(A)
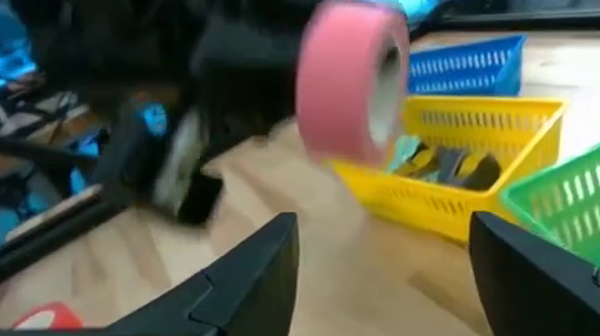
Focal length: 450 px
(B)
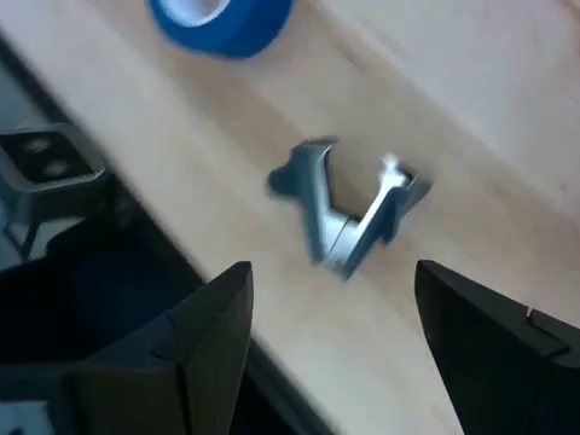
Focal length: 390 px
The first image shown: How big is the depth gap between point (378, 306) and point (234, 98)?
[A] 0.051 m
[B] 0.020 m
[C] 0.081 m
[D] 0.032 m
[C] 0.081 m
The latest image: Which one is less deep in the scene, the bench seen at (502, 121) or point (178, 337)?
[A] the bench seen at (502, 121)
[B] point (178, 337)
[B] point (178, 337)
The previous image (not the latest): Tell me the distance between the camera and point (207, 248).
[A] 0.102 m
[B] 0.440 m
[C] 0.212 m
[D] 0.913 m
[B] 0.440 m
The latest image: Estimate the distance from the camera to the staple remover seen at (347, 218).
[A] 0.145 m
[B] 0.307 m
[A] 0.145 m
